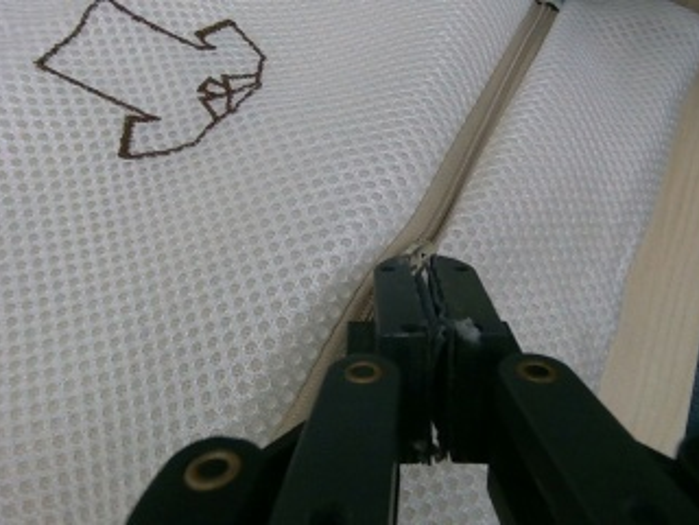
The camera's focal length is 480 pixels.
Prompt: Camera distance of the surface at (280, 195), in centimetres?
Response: 14.7 cm, roughly.

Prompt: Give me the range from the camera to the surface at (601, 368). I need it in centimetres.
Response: Depth: 14.1 cm.

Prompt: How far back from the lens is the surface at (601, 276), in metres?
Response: Its depth is about 0.153 m.

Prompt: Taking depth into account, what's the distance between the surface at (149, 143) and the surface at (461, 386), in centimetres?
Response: The distance is about 12.3 cm.

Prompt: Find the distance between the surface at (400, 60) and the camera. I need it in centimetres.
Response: Its depth is about 17.7 cm.

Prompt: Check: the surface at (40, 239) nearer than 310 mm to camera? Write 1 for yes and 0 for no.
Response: 1

